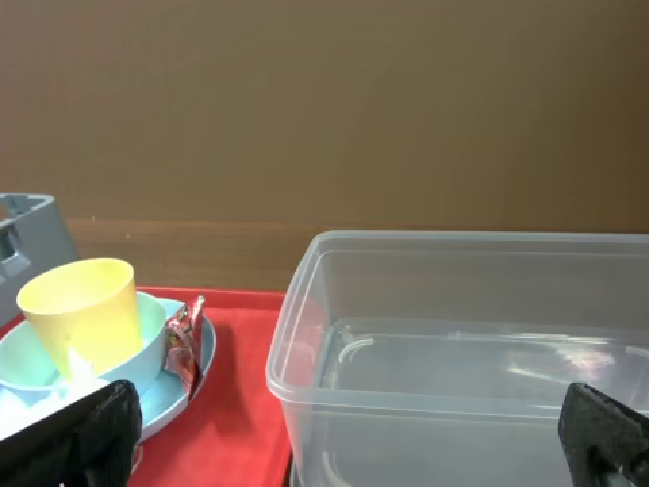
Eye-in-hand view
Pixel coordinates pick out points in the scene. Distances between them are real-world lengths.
* **spatial distance the point at <487, 181> to the point at <490, 292>:** 24.1 centimetres
* **small light blue bowl pixel:** <22, 364>
* **the point at <503, 146> camera depth:** 53.6 centimetres
